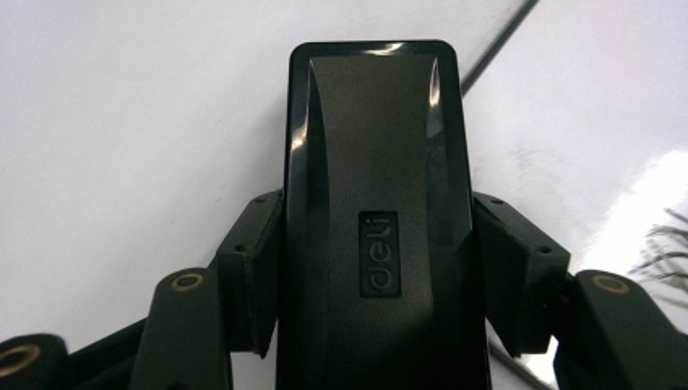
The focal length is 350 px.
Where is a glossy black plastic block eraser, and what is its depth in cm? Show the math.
Position in the image: (383, 316)
Edges: (284, 215), (469, 215)
Span in pixels = 469 - 284 = 185 px
True span ≈ 4.2 cm
Distance from the camera = focal length × true span / span in pixels = 350 × 4.2 / 185 = 7.9 cm
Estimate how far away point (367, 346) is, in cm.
7.1
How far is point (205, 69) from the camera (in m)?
0.15
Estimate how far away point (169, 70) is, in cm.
15.2
